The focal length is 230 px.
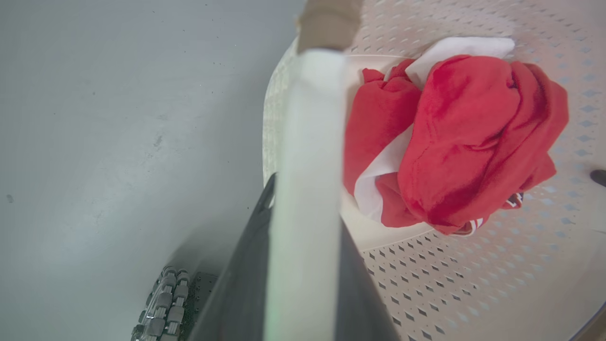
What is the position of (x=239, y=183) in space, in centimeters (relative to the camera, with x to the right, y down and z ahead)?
(-6.8, 2.2, 25.5)

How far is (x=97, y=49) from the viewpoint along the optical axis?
0.19 meters

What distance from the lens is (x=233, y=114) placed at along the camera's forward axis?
234 mm

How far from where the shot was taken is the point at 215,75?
0.727ft

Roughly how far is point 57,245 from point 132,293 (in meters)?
0.09

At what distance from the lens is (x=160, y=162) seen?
222 mm

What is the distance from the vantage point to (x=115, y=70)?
0.647ft

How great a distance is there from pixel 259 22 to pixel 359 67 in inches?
4.26

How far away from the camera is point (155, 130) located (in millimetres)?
215

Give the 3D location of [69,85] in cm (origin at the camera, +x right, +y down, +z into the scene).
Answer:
(-20.2, -6.9, 19.2)

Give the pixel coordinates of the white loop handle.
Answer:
(307, 166)

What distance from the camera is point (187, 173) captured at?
0.23 meters

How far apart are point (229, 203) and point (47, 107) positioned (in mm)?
183

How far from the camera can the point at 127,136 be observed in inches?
8.26

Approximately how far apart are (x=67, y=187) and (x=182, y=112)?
0.13 m
